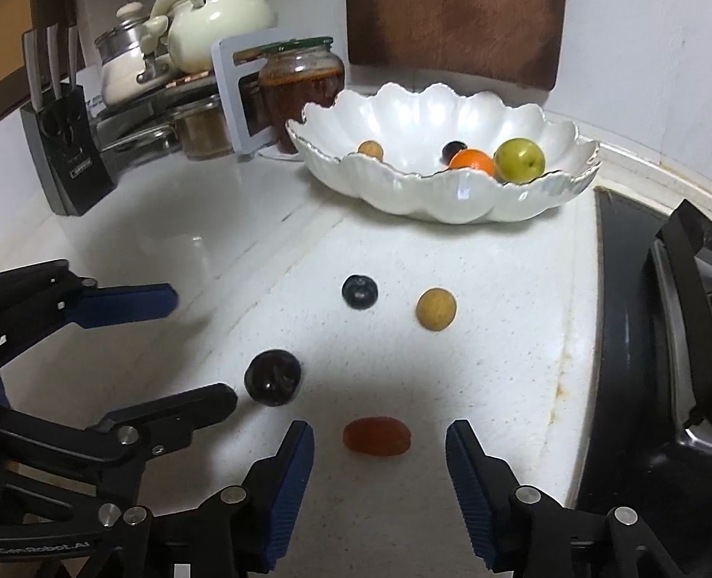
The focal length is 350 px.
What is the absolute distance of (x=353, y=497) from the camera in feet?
0.43

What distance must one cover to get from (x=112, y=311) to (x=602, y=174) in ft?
1.61

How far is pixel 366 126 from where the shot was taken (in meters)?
0.38

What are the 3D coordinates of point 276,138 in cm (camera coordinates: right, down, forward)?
(-10.2, -19.4, 40.9)

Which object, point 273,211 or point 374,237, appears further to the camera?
point 273,211

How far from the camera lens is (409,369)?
0.18 meters

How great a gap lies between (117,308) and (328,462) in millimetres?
123

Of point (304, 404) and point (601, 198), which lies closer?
point (304, 404)

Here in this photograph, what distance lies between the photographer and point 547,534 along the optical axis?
0.05 m

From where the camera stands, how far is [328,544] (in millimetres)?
115

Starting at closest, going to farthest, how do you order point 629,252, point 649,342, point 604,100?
point 649,342, point 629,252, point 604,100

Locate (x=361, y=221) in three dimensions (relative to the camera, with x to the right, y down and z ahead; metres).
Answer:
(0.004, -0.055, 0.281)

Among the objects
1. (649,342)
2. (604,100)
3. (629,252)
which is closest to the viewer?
(649,342)

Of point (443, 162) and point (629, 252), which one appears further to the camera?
point (443, 162)

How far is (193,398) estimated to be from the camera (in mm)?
110

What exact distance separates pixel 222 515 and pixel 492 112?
45.0 cm

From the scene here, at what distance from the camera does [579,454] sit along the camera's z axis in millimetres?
128

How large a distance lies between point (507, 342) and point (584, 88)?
0.35 meters

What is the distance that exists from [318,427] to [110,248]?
32.4cm

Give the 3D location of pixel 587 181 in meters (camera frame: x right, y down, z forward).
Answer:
(0.171, -0.088, 0.212)

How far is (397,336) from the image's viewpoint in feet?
0.63

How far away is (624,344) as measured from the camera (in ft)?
0.55

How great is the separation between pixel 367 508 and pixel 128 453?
0.322 feet
